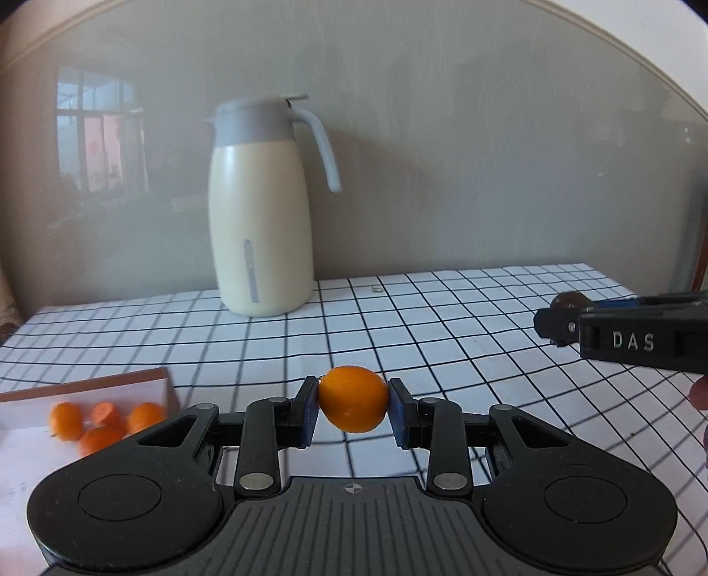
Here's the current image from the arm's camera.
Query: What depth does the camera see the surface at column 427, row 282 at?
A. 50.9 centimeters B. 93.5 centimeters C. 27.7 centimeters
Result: A
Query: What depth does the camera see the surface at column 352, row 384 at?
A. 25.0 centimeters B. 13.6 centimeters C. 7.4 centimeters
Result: B
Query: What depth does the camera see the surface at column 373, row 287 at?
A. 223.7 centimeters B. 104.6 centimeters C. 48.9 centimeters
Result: C
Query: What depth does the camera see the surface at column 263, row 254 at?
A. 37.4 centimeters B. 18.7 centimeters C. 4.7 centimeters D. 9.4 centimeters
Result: A
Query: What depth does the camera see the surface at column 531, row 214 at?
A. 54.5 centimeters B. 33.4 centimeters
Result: A
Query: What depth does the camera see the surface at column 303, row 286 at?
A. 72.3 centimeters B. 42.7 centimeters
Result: B
